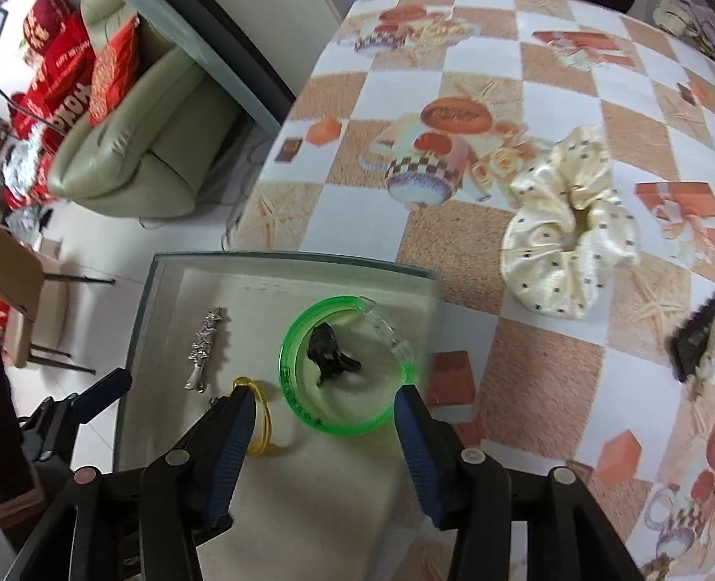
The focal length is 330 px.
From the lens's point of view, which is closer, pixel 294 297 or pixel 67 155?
pixel 294 297

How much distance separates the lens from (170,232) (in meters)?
1.15

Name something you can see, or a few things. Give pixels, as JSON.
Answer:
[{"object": "green bangle", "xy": [289, 372]}]

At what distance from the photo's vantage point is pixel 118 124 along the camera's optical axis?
22.60 inches

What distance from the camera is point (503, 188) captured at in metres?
0.18

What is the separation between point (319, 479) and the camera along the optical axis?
166mm

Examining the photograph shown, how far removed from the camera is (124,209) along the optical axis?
3.097 ft

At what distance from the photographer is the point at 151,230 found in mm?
1204

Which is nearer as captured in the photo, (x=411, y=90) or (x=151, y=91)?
(x=411, y=90)

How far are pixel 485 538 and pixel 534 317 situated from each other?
0.13 meters

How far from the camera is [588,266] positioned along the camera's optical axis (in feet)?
0.42

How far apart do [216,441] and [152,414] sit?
19.6cm

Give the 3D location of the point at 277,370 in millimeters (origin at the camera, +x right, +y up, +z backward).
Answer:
(-49, -49, -193)

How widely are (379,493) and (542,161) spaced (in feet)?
0.67

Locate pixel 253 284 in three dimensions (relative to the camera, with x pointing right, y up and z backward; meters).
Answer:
(-0.072, 0.004, -0.219)

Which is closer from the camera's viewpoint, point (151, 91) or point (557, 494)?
point (557, 494)

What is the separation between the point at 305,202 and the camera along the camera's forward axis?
0.23 metres

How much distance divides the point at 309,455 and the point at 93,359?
1.60 metres
